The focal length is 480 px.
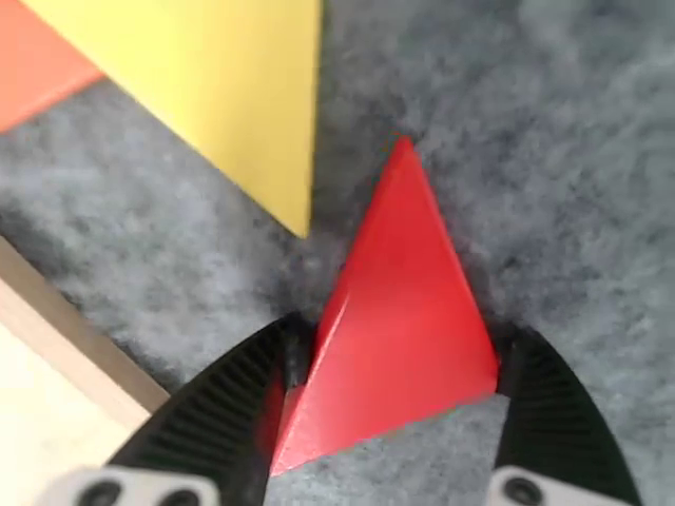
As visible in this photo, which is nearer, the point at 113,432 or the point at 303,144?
the point at 303,144

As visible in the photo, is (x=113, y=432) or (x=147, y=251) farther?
(x=113, y=432)

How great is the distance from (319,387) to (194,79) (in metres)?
0.077

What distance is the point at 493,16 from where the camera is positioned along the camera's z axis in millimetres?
85

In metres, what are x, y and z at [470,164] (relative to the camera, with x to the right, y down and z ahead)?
(0.029, -0.017, 0.099)

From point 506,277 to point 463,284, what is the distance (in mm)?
13

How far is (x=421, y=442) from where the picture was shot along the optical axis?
0.144m

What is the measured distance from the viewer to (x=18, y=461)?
15.4cm

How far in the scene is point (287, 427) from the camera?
12.8 centimetres

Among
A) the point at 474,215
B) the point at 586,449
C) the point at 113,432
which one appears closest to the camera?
the point at 586,449

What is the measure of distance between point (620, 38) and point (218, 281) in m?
0.097

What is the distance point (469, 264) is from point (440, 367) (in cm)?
2.7

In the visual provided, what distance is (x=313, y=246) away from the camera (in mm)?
111

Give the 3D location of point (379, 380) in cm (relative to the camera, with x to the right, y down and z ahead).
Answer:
(1.2, 3.3, 11.9)

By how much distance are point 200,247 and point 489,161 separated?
0.221 feet

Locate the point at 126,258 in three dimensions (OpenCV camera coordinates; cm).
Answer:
(-5.0, 0.3, 11.6)

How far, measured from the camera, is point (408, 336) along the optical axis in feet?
0.369

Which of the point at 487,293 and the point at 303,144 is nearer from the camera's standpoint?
the point at 303,144

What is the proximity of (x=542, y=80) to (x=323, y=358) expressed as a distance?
7.6 cm

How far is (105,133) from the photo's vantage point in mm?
100

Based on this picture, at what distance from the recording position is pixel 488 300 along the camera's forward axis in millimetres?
116

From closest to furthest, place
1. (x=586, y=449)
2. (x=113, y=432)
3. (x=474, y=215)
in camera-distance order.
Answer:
1. (x=586, y=449)
2. (x=474, y=215)
3. (x=113, y=432)

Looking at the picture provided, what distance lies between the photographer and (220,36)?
0.078m
